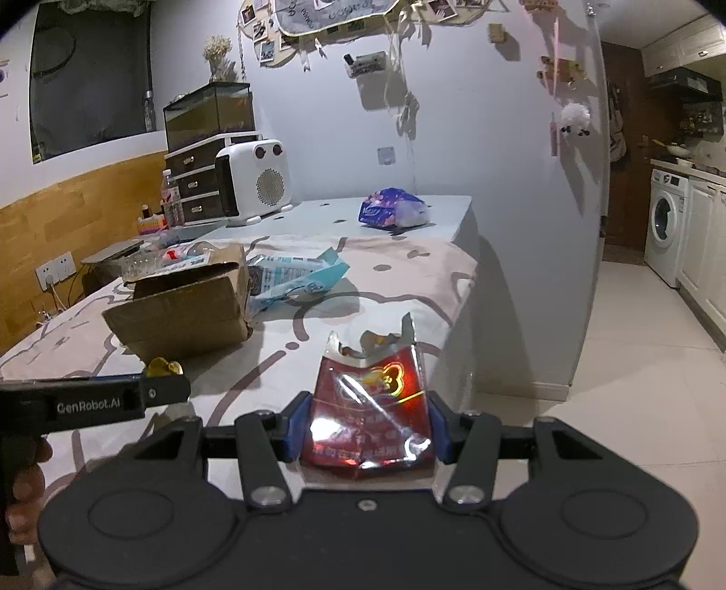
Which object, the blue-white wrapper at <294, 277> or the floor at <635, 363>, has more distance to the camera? The floor
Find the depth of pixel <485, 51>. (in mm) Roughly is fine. About 699 mm
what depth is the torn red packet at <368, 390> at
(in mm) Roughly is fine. About 130 mm
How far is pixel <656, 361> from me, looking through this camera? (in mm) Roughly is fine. About 1193 mm
